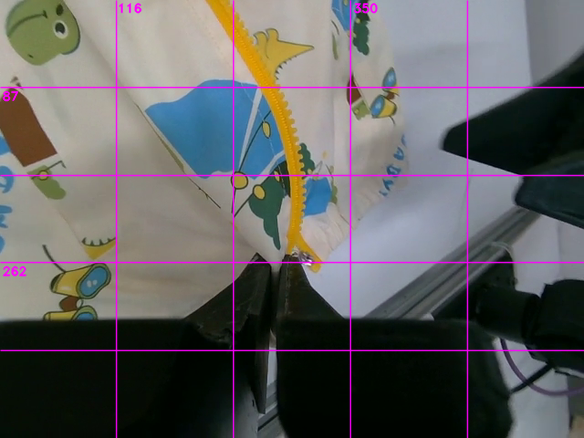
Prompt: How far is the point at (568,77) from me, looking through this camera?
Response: 19.0cm

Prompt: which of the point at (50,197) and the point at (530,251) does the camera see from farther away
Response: The point at (530,251)

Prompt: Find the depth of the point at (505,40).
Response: 49.9cm

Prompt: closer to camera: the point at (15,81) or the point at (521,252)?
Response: The point at (15,81)

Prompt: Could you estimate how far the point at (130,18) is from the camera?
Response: 15.3cm

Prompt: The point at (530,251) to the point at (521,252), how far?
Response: 3.7cm

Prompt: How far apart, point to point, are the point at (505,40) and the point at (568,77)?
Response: 38.9cm

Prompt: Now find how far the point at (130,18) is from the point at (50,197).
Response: 9.2cm

